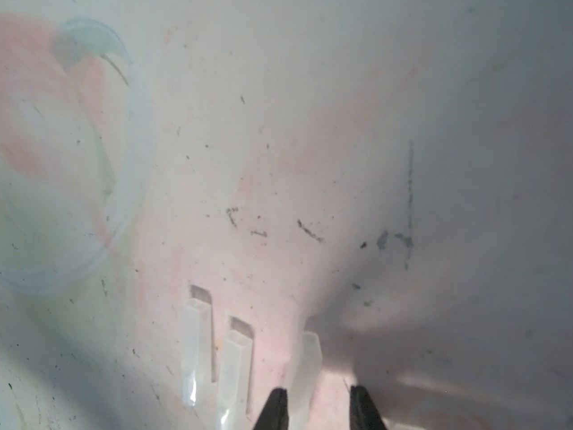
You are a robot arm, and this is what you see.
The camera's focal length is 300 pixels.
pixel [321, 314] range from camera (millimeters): 97
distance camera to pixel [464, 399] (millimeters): 77
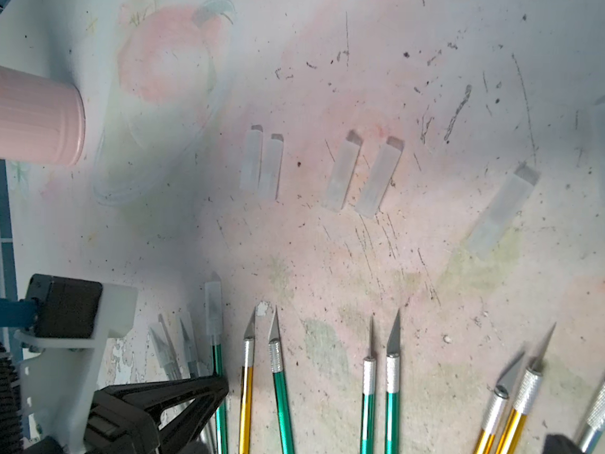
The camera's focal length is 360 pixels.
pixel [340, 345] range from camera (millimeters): 235
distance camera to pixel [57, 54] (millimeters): 516
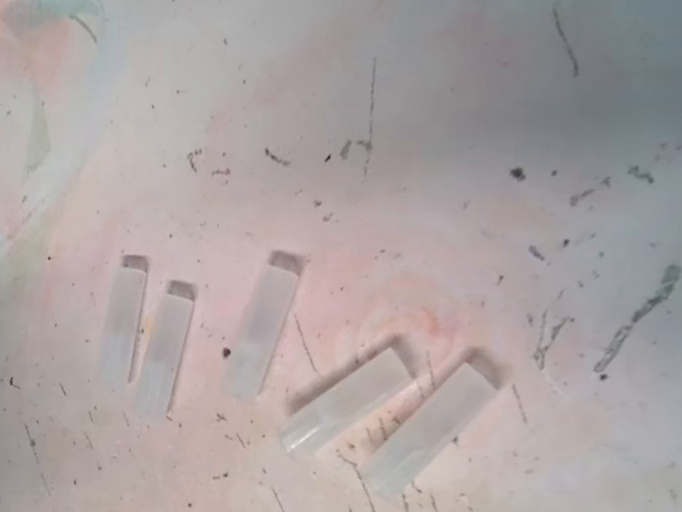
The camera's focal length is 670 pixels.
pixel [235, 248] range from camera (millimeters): 232
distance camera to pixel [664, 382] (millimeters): 191
